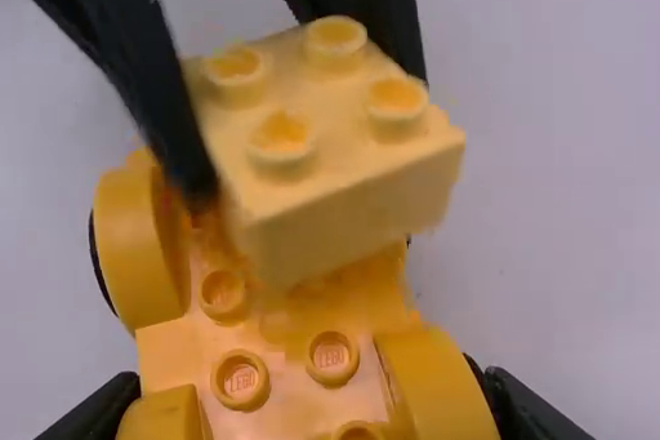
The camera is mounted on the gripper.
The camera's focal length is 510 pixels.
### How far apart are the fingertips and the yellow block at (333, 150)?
From the end effector fingertips to the yellow block at (333, 150) it is 5.1 centimetres.

